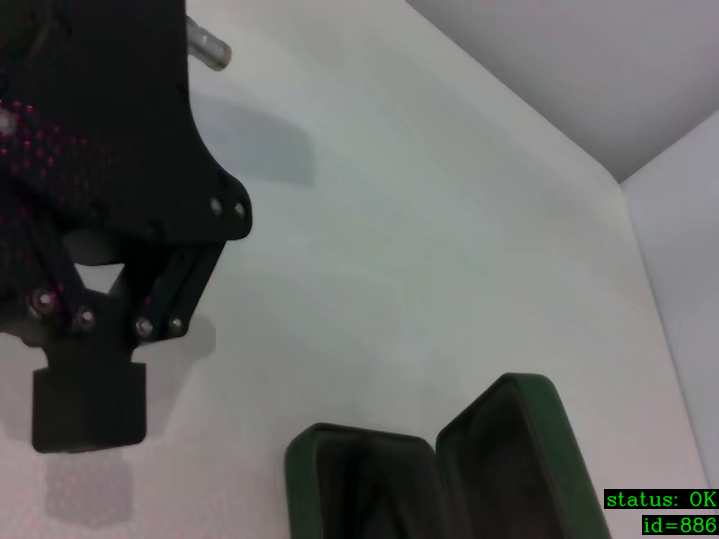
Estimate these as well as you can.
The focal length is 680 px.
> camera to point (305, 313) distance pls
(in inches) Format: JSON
{"result_in": 12.3}
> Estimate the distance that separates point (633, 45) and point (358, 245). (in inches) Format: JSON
{"result_in": 13.5}
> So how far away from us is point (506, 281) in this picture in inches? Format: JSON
{"result_in": 18.0}
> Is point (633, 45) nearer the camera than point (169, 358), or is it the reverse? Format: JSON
{"result": "point (169, 358)"}
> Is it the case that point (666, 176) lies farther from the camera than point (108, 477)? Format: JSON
{"result": true}
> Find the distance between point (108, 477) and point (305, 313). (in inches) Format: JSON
{"result_in": 4.7}
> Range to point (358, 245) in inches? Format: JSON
{"result_in": 14.5}
